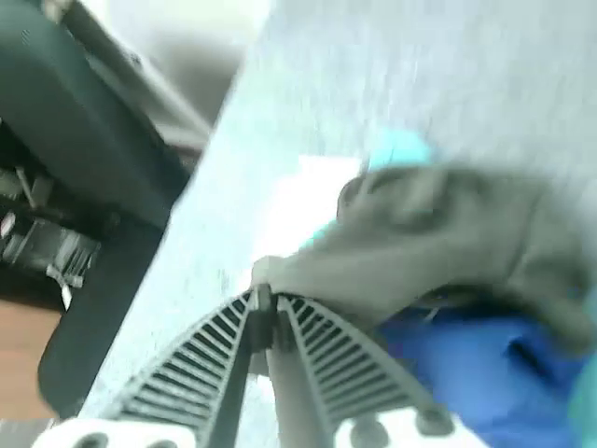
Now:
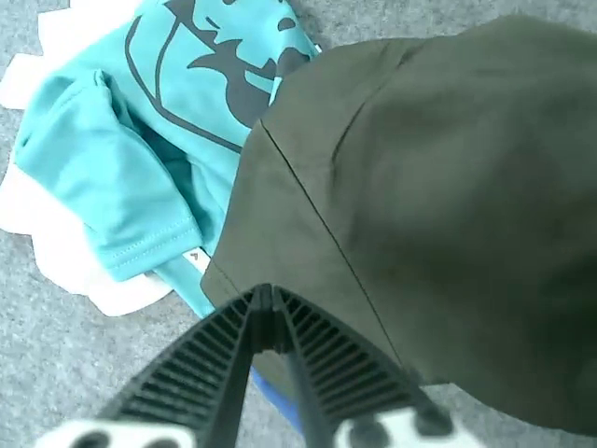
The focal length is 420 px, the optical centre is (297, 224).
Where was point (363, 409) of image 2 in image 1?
on the gripper
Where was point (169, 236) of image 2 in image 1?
hidden
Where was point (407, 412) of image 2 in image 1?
on the gripper
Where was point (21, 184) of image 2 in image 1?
hidden
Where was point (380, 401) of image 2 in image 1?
on the gripper
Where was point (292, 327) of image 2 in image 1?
on the gripper
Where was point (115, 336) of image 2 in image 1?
out of view
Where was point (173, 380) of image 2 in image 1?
on the gripper
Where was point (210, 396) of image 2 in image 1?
on the gripper
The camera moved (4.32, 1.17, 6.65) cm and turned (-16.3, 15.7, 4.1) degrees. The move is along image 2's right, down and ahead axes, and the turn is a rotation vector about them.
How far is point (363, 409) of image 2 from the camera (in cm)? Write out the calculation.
Match in image 1: it moves with the camera, so can't triangulate
Estimated depth: about 8.2 cm
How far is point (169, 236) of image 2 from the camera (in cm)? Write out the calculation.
Match in image 1: hidden, so can't triangulate
Estimated depth: about 23.6 cm
